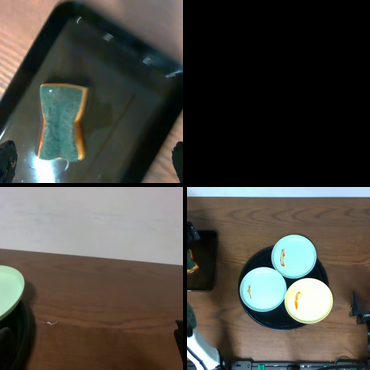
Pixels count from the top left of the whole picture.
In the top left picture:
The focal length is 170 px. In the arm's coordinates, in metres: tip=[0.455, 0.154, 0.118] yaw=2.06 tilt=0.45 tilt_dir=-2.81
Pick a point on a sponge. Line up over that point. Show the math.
Sponge: at (62, 122)
Going straight down, the gripper lands at: (86, 116)
Error right in the image ~ -0.029 m
Error up in the image ~ -0.003 m
Image right, in the arm's axes = (cos(yaw), sin(yaw)) = (cos(2.06), sin(2.06)) = (-0.470, 0.883)
Image up, in the arm's axes = (-sin(yaw), cos(yaw)) = (-0.883, -0.470)
Move = error right * image right + error up * image up = -0.029 * (-0.470, 0.883) + (-0.003) * (-0.883, -0.470) = (0.016, -0.024) m
Goal = tip + move = (0.455, 0.154) + (0.016, -0.024) = (0.471, 0.130) m
Distance to move = sqrt(0.016**2 + (-0.024)**2) = 0.029 m
Lined up to begin with (within 0.02 m)? 0.029 >= 0.02, so no
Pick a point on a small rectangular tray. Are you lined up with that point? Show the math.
Small rectangular tray: at (144, 102)
Going straight down, the gripper lands at: (86, 116)
Error right in the image ~ 0.080 m
Error up in the image ~ 0.020 m
Image right, in the arm's axes = (cos(yaw), sin(yaw)) = (cos(2.06), sin(2.06)) = (-0.470, 0.883)
Image up, in the arm's axes = (-sin(yaw), cos(yaw)) = (-0.883, -0.470)
Move = error right * image right + error up * image up = 0.080 * (-0.470, 0.883) + 0.020 * (-0.883, -0.470) = (-0.055, 0.061) m
Goal = tip + move = (0.455, 0.154) + (-0.055, 0.061) = (0.400, 0.215) m
Distance to move = sqrt((-0.055)**2 + 0.061**2) = 0.082 m
Lined up (within 0.02 m)? 0.082 >= 0.02, so no
